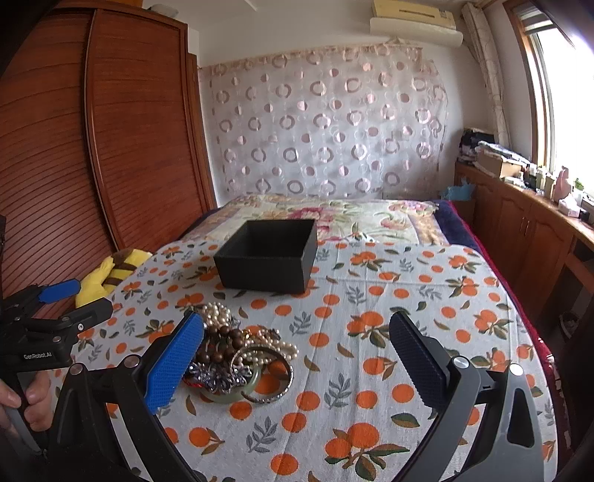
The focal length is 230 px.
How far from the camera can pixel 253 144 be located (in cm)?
206.6

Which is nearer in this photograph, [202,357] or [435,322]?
[202,357]

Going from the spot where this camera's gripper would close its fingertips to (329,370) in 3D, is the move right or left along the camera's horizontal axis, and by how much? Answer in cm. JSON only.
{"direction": "right", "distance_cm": 3.2}

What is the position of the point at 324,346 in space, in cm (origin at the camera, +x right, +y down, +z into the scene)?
(3.0, 10.3, 22.7)

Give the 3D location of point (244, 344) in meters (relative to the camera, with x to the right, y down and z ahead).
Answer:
(-0.052, 0.096, 0.215)

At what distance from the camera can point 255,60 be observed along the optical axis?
5.302ft

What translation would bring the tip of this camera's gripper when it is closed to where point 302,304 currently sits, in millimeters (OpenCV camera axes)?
(7, 33, 160)

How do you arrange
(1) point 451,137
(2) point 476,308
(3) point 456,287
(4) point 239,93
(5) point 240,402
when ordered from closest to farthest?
1. (5) point 240,402
2. (2) point 476,308
3. (3) point 456,287
4. (1) point 451,137
5. (4) point 239,93

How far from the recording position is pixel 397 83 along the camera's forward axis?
147.4 cm

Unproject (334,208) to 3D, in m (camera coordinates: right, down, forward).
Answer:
(0.230, -0.249, 1.327)

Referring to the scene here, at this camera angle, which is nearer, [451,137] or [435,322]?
[435,322]

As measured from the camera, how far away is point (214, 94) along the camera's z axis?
184.5 centimetres

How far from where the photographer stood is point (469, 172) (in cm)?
147.2

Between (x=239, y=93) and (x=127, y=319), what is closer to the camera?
(x=127, y=319)

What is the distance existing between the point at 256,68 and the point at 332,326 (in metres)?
2.35

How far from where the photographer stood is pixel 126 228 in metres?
0.81

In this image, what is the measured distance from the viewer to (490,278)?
0.27 m

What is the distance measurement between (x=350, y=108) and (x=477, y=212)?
1411 mm

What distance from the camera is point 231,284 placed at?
1.065ft

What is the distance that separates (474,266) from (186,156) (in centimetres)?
144.3

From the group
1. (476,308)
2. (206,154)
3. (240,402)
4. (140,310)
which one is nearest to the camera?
(240,402)

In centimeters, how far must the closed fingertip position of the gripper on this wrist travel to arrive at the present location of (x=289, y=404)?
11.1

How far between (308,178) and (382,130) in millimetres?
861

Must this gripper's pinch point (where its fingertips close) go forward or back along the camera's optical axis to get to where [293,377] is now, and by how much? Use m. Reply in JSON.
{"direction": "forward", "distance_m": 0.061}

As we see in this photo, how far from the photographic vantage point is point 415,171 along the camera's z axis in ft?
6.03

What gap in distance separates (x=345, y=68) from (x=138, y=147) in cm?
178.9

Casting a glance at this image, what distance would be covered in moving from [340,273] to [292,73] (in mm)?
2113
